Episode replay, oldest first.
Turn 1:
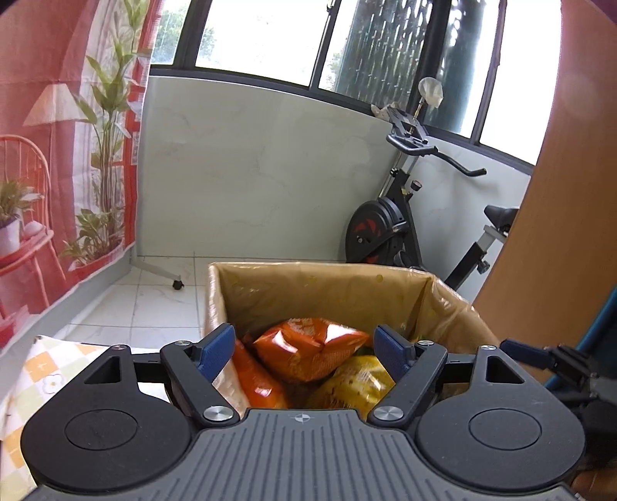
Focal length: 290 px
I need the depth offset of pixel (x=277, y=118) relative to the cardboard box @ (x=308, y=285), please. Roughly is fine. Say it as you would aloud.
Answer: Ninety-eight centimetres
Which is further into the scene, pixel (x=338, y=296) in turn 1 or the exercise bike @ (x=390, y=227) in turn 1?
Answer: The exercise bike @ (x=390, y=227) in turn 1
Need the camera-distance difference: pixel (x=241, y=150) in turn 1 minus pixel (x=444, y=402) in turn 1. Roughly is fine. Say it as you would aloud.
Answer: One hundred twenty-two centimetres
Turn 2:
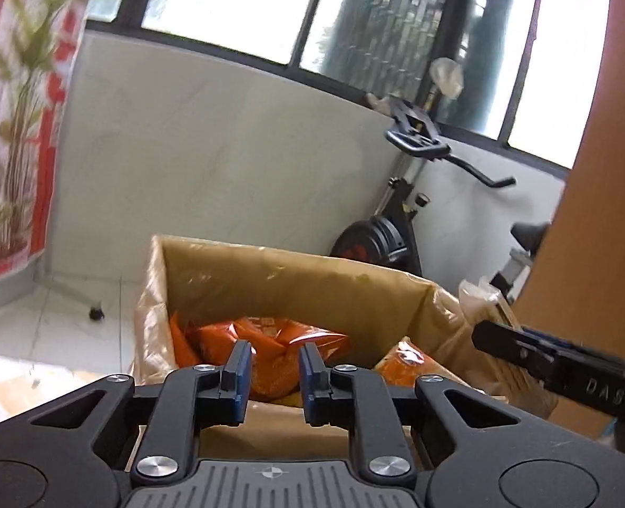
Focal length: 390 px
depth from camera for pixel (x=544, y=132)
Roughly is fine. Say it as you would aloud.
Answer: One hundred twenty-four centimetres
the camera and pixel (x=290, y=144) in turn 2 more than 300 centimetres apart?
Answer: No
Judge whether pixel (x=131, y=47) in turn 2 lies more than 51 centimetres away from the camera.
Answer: Yes
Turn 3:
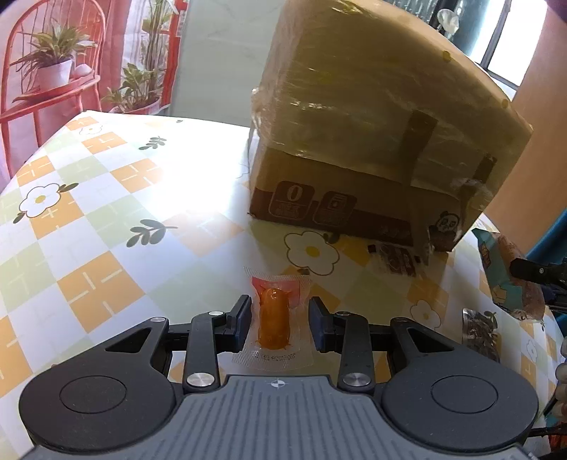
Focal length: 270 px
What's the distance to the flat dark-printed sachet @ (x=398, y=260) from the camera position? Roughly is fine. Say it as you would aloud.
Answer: Twenty-six centimetres
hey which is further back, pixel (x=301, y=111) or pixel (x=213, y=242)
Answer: Pixel (x=213, y=242)
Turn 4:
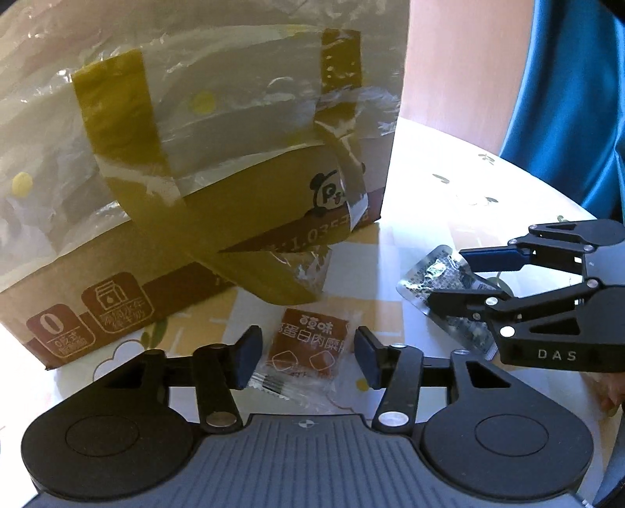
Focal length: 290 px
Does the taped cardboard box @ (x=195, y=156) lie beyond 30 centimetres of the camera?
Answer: No
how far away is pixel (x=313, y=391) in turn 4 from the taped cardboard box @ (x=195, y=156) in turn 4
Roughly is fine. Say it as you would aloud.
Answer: Thirteen centimetres
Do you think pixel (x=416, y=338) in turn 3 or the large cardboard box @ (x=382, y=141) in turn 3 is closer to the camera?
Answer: Pixel (x=416, y=338) in turn 3
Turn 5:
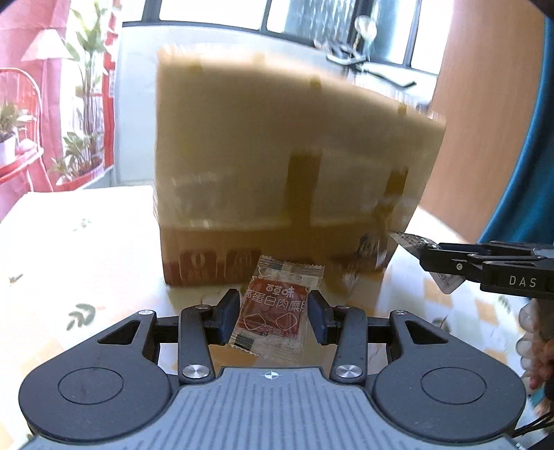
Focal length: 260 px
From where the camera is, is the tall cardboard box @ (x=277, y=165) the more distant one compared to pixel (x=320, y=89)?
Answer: Yes
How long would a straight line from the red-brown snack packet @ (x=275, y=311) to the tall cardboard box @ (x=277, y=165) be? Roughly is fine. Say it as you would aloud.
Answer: Eleven centimetres
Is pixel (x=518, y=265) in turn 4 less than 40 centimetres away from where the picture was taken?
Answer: Yes
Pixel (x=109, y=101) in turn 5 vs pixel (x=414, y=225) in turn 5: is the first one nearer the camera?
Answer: No
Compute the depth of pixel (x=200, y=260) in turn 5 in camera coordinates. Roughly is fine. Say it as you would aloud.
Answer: Twenty-three centimetres
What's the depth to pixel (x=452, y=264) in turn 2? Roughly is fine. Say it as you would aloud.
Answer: One hundred thirty-six centimetres
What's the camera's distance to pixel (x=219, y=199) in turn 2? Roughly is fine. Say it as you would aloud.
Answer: One hundred forty-eight centimetres
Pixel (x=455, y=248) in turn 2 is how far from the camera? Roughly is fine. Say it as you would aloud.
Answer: One hundred thirty-seven centimetres
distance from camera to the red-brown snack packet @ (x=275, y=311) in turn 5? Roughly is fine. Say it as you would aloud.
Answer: Sixteen centimetres
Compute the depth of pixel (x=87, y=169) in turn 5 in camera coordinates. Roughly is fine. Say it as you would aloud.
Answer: Eighty-nine centimetres
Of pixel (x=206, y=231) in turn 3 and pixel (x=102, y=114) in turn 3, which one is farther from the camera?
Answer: Pixel (x=102, y=114) in turn 3
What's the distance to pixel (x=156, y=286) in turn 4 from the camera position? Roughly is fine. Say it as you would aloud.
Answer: Fifteen centimetres
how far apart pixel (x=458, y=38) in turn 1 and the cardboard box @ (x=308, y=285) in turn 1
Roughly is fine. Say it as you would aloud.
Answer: One hundred ninety-eight centimetres
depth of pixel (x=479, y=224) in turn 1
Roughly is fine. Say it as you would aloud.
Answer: One hundred six centimetres
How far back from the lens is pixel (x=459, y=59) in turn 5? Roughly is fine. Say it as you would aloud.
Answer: Forty-five centimetres
